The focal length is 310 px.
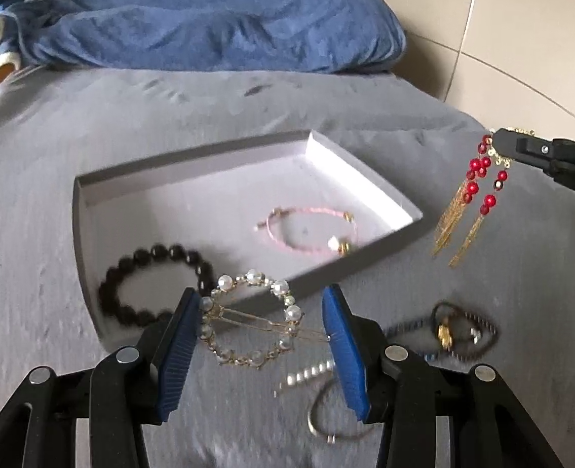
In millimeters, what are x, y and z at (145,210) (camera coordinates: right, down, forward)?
(-138, -22, 282)

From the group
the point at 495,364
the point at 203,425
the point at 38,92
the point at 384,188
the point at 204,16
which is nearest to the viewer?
the point at 203,425

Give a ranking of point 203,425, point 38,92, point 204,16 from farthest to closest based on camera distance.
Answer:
1. point 204,16
2. point 38,92
3. point 203,425

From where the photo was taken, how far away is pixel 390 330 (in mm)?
225

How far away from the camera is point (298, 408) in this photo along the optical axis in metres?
0.173

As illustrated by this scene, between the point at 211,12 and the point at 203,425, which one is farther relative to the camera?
the point at 211,12

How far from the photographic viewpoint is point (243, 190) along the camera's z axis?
1.077 feet

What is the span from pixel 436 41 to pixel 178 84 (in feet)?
4.702

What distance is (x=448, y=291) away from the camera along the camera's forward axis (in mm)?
266

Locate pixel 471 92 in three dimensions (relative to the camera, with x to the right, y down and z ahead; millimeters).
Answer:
(915, -671, 1221)

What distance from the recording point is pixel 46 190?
0.909 ft

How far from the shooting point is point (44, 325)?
171 millimetres

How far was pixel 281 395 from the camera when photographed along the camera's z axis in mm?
179

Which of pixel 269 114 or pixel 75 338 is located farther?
pixel 269 114

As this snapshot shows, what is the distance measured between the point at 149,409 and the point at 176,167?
28.7 cm

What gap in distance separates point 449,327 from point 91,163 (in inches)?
16.86

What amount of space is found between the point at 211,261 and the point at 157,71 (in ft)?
2.305

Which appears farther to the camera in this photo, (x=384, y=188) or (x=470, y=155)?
(x=470, y=155)

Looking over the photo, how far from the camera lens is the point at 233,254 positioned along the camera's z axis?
261mm

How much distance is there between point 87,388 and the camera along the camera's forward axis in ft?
0.207

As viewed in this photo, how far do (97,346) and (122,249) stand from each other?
93 millimetres

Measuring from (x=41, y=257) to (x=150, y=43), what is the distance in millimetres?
773

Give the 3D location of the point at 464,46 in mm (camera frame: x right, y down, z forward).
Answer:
(896, -898, 1154)
